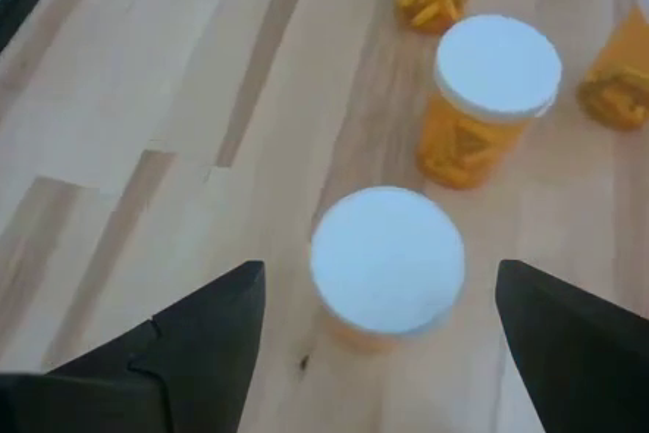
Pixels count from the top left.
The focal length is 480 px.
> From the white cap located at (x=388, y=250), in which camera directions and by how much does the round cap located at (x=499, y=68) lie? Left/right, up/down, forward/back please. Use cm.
4.3 to the right, 6.1 up, 3.1 forward
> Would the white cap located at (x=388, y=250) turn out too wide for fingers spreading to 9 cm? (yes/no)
no
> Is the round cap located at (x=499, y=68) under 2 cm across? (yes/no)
no
